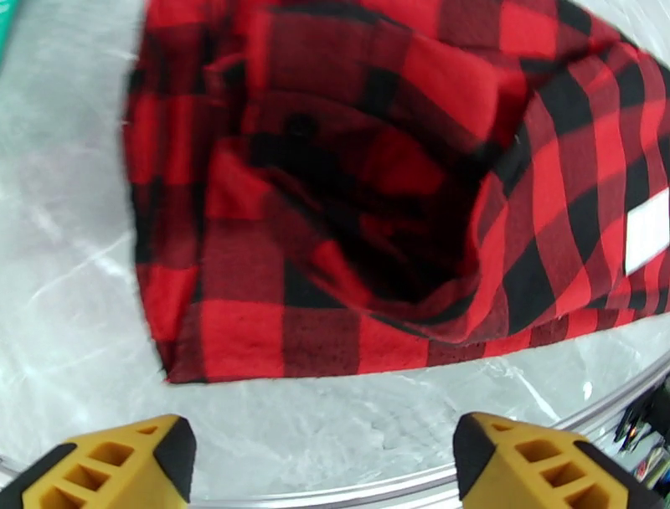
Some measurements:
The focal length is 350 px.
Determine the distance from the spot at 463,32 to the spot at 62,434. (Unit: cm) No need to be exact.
Somewhere around 37 centimeters.

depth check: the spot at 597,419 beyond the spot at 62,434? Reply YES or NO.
YES

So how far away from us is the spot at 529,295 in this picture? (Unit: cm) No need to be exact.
The spot at 529,295 sits about 16 centimeters away.

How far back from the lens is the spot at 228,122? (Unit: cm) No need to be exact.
It's about 13 centimeters away.

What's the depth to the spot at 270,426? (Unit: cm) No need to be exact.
About 19 centimeters from the camera.

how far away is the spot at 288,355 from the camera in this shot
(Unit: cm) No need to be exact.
Maybe 17 centimeters.

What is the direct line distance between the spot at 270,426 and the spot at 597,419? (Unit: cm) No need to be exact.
35 centimeters

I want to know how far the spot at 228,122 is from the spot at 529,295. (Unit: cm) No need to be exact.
Estimated: 17 centimeters.

